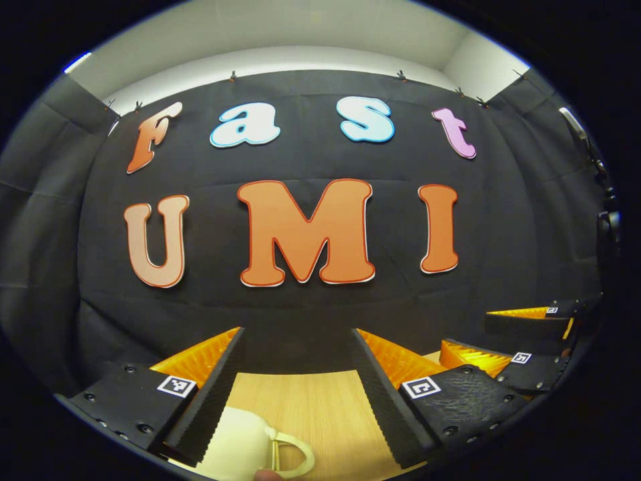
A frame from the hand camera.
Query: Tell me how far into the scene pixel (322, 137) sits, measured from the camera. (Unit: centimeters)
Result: I'd estimate 52.0 centimeters.
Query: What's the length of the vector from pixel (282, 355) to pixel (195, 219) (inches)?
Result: Approximately 20.4 inches.
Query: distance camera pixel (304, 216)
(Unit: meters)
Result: About 0.513 meters.
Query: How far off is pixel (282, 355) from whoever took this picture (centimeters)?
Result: About 55.4 centimeters from the camera.
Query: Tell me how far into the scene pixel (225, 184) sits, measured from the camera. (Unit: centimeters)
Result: It's roughly 50.7 centimeters from the lens.
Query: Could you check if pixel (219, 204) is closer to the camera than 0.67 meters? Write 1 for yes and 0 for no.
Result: 1
